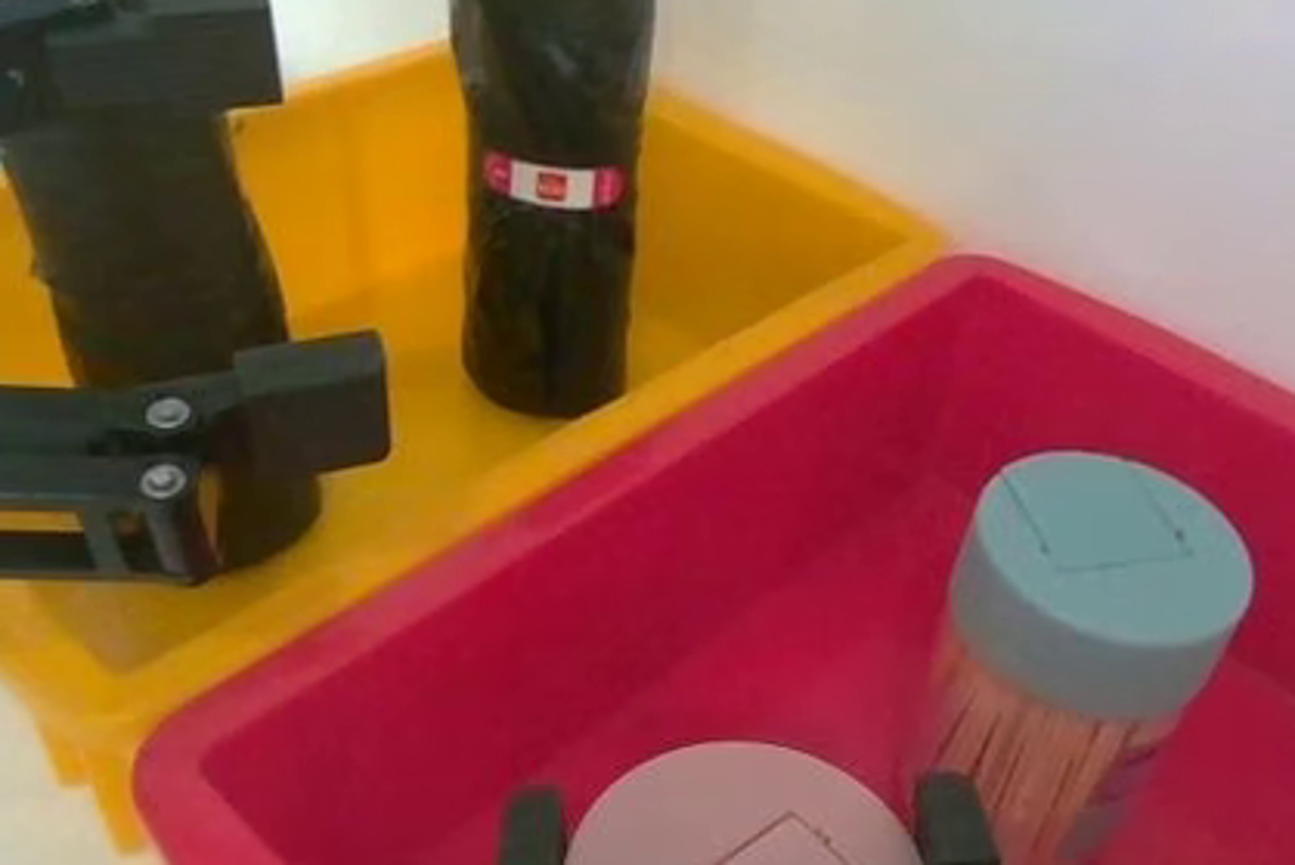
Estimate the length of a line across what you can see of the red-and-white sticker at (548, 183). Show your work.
Physical span ≈ 3.4 cm
Opposite edges: (487, 176), (625, 194)
Span in pixels = √((625 − 487)² + (194 − 176)²) = 139 px
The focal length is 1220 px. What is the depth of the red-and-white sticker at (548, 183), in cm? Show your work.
Distance from the camera = focal length × physical span ÷ span in pixels = 1220 × 3.4 ÷ 139 = 29.8 cm
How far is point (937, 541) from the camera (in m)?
0.32
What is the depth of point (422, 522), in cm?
21.7
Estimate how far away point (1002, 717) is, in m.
0.22
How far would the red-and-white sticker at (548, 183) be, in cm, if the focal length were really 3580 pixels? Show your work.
Distance from the camera = focal length × physical span ÷ span in pixels = 3580 × 3.4 ÷ 139 = 87.6 cm
